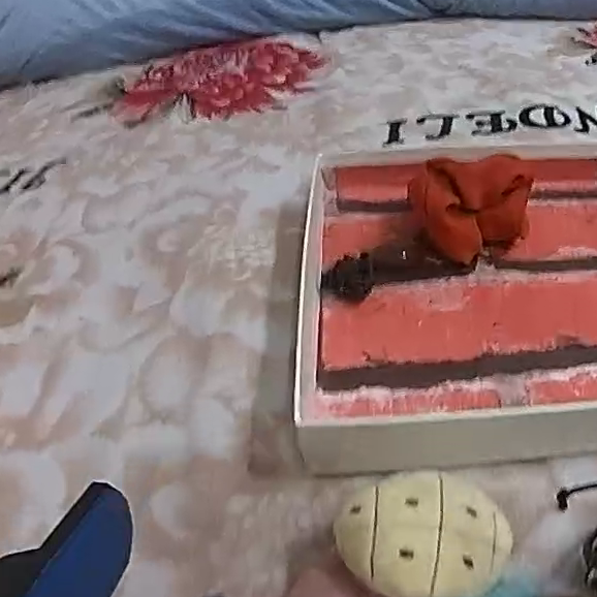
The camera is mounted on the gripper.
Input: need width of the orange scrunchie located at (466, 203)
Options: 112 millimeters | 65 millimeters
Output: 65 millimeters
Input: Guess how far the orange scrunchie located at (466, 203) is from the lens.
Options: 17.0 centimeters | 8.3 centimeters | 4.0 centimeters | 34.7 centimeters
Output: 34.7 centimeters
